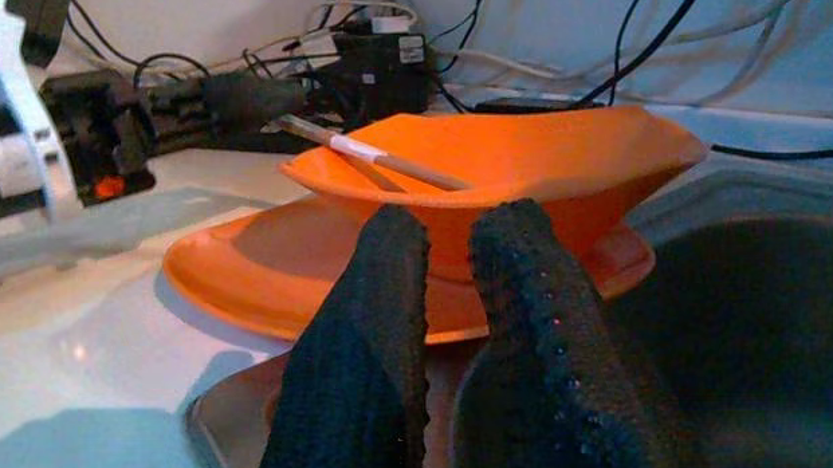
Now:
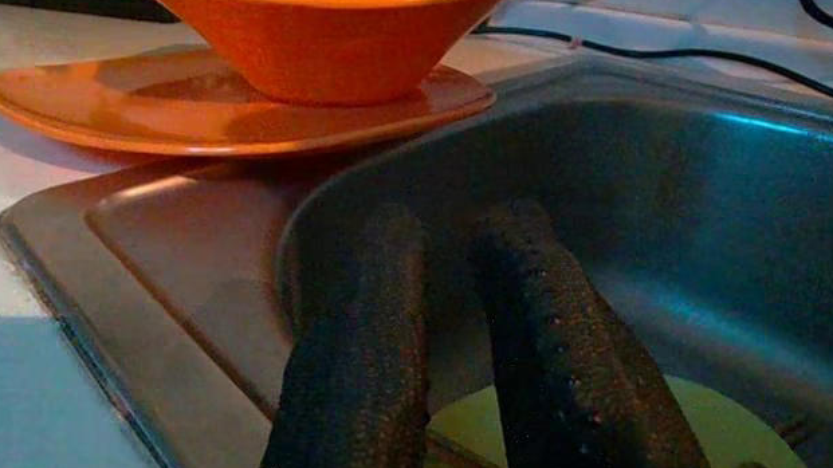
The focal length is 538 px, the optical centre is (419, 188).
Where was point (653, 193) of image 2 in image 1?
[828, 320]
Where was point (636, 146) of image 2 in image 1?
[799, 267]
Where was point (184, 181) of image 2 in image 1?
hidden
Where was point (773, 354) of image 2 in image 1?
out of view
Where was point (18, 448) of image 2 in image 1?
out of view
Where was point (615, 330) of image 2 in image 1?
on the gripper
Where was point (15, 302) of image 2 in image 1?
out of view
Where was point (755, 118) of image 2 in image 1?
out of view
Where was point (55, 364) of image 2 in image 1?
out of view
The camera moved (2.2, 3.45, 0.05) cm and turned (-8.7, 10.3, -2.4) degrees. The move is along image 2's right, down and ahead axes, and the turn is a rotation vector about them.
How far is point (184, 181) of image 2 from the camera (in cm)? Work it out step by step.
Same point in image 1: hidden, so can't triangulate
Depth ≈ 19.8 cm
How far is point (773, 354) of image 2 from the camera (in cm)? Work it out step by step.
Same point in image 1: out of view, so can't triangulate
Depth ≈ 35.7 cm
